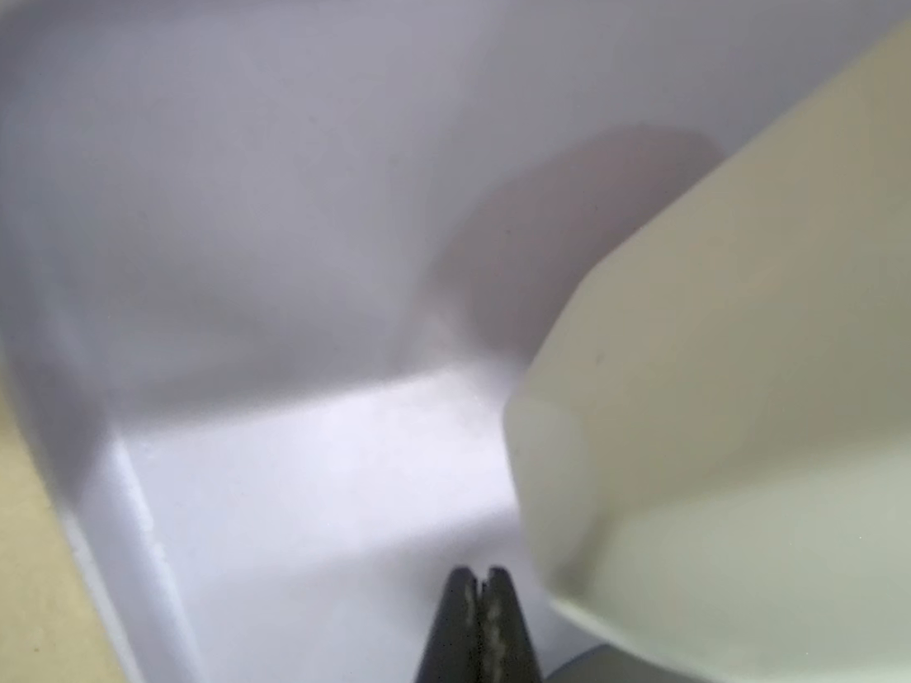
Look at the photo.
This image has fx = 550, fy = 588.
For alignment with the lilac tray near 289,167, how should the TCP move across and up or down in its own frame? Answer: Left: 4.0 centimetres; up: 5.8 centimetres
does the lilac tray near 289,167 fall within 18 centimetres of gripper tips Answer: Yes
